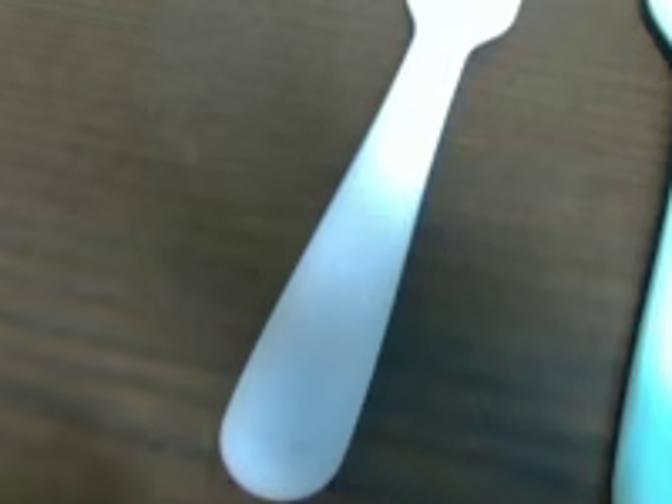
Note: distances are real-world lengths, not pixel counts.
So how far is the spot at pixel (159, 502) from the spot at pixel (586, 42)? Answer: 138 mm
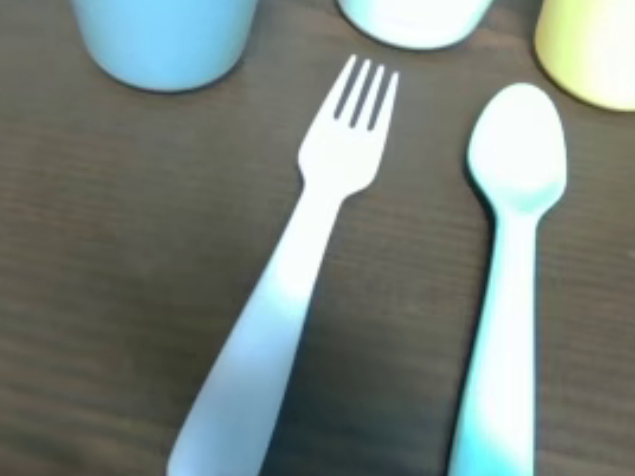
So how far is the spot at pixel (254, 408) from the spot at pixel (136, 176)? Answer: 87 mm
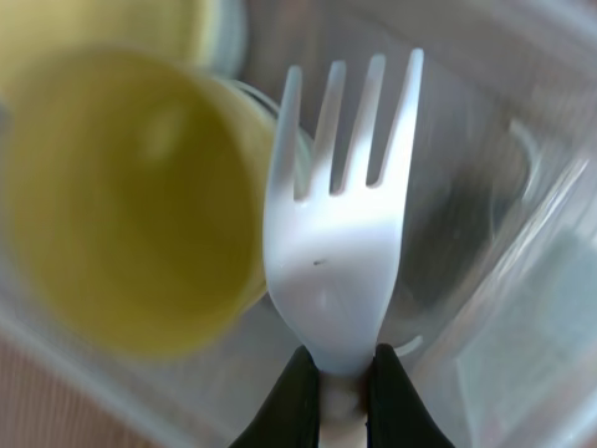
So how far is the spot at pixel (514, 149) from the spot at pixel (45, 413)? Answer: 375 mm
